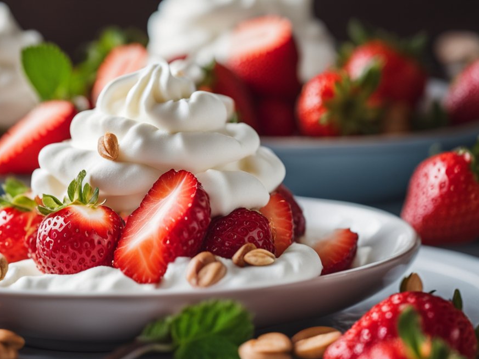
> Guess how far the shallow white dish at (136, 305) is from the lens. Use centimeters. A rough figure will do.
about 40 centimeters
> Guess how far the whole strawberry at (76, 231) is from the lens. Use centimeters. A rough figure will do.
about 43 centimeters
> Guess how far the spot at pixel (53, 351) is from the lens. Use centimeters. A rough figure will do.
about 43 centimeters
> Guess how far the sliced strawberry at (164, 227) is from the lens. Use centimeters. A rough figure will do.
about 42 centimeters
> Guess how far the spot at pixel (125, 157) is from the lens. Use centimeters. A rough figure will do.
about 45 centimeters
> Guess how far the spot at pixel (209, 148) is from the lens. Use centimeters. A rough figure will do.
about 45 centimeters
